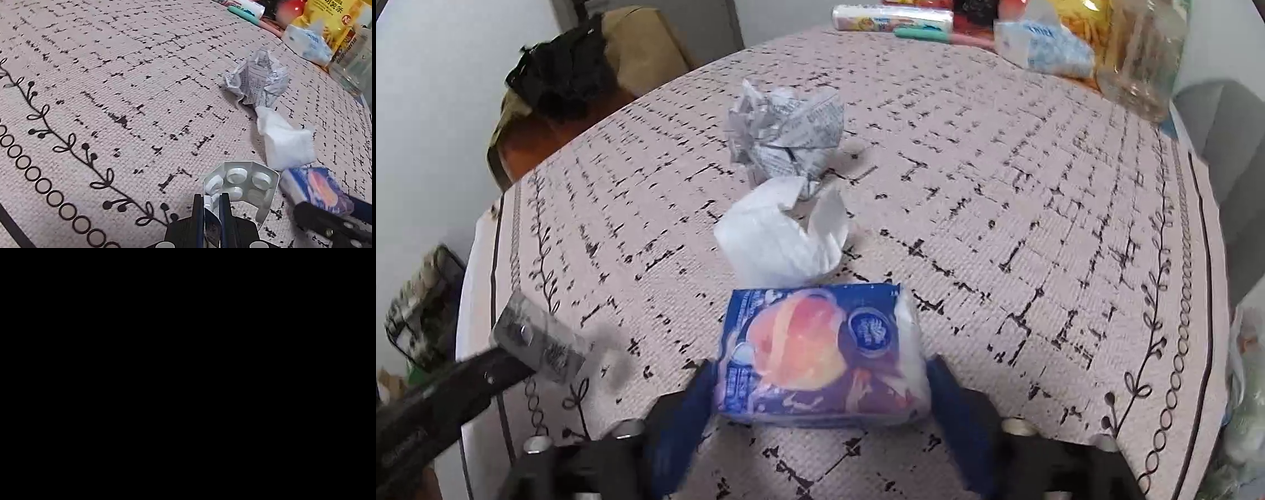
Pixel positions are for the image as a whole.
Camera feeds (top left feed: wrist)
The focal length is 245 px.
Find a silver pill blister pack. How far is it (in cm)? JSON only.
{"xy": [243, 184], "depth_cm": 13.8}
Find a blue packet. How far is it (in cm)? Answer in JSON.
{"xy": [316, 183], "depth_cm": 19.4}
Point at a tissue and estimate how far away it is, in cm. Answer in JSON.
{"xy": [284, 139], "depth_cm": 19.9}
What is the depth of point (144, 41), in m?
0.27
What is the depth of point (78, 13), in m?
0.26
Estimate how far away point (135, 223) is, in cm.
12.8
